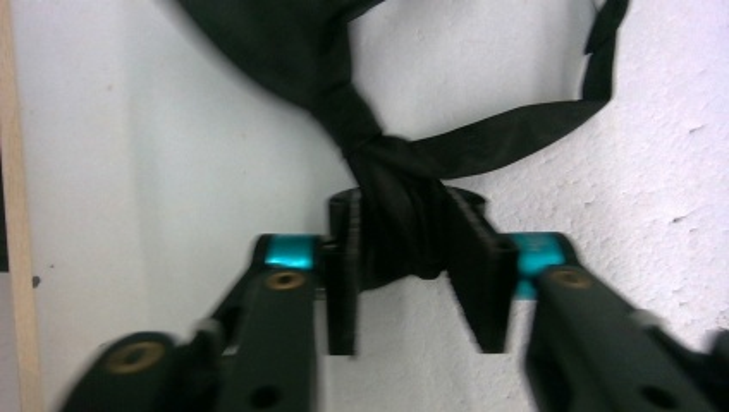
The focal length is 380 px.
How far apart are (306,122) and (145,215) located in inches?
2.24

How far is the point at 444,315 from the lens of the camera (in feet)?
0.370

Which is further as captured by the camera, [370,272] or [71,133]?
[71,133]

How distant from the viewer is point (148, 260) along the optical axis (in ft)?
0.371

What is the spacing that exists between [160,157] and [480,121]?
9.6 centimetres

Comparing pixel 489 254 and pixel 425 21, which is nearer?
pixel 489 254

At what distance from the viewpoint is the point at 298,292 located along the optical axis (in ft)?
0.210

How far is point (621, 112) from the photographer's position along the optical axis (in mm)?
115

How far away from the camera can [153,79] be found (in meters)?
0.114

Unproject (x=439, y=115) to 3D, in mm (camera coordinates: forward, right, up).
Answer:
(114, 23, 27)

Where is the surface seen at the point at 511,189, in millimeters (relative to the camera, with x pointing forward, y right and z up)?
(114, 45, 5)

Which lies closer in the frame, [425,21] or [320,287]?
[320,287]

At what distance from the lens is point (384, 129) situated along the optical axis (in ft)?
0.346

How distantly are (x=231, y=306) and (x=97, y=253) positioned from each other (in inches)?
2.95

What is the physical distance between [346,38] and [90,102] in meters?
0.081

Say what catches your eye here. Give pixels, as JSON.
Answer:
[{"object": "bow tie", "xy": [398, 215]}]

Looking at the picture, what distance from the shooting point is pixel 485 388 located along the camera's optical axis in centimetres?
11.2

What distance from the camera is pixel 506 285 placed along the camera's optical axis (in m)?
0.070
